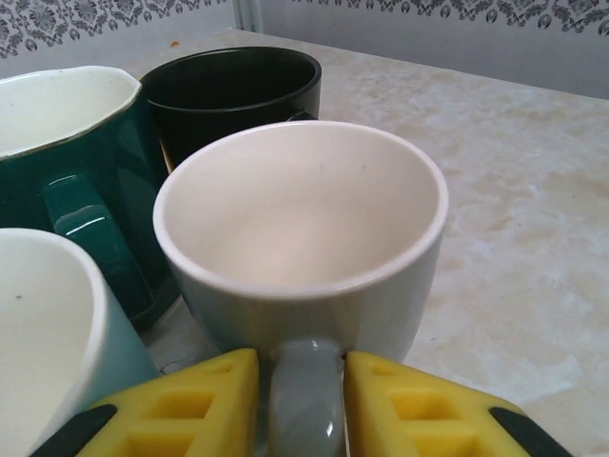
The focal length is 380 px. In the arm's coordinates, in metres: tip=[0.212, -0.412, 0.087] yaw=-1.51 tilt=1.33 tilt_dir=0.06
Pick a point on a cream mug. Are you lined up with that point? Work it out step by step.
Cream mug: pixel (304, 219)
Going straight down, the gripper lands at: (301, 368)
Error right in the image ≈ 0.001 m
Error up in the image ≈ 0.064 m
Image right, in the arm's axes = (cos(yaw), sin(yaw)) = (cos(-1.51), sin(-1.51)) = (0.061, -0.998)
Image up, in the arm's axes = (-sin(yaw), cos(yaw)) = (0.998, 0.061)
Move = error right · image right + error up · image up = 0.001 · (0.061, -0.998) + 0.064 · (0.998, 0.061) = (0.064, 0.003) m
Goal = tip + move = (0.212, -0.412) + (0.064, 0.003) = (0.276, -0.409) m
Distance to move = √(0.064² + 0.003²) = 0.064 m
Lined up (within 0.02 m)? 0.064 ≥ 0.02, so no
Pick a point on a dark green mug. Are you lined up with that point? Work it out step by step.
Dark green mug: pixel (94, 180)
Going straight down, the gripper lands at: (301, 368)
Error right in the image ≈ -0.070 m
Error up in the image ≈ 0.057 m
Image right, in the arm's axes = (cos(yaw), sin(yaw)) = (cos(-1.51), sin(-1.51)) = (0.061, -0.998)
Image up, in the arm's axes = (-sin(yaw), cos(yaw)) = (0.998, 0.061)
Move = error right · image right + error up · image up = -0.070 · (0.061, -0.998) + 0.057 · (0.998, 0.061) = (0.053, 0.073) m
Goal = tip + move = (0.212, -0.412) + (0.053, 0.073) = (0.265, -0.339) m
Distance to move = √(0.053² + 0.073²) = 0.090 m
Lined up (within 0.02 m)? 0.090 ≥ 0.02, so no
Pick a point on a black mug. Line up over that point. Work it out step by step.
Black mug: pixel (239, 87)
Going straight down, the gripper lands at: (301, 368)
Error right in the image ≈ -0.036 m
Error up in the image ≈ 0.173 m
Image right, in the arm's axes = (cos(yaw), sin(yaw)) = (cos(-1.51), sin(-1.51)) = (0.061, -0.998)
Image up, in the arm's axes = (-sin(yaw), cos(yaw)) = (0.998, 0.061)
Move = error right · image right + error up · image up = -0.036 · (0.061, -0.998) + 0.173 · (0.998, 0.061) = (0.170, 0.046) m
Goal = tip + move = (0.212, -0.412) + (0.170, 0.046) = (0.382, -0.366) m
Distance to move = √(0.170² + 0.046²) = 0.176 m
Already lined up (within 0.02 m)? 0.176 ≥ 0.02, so no
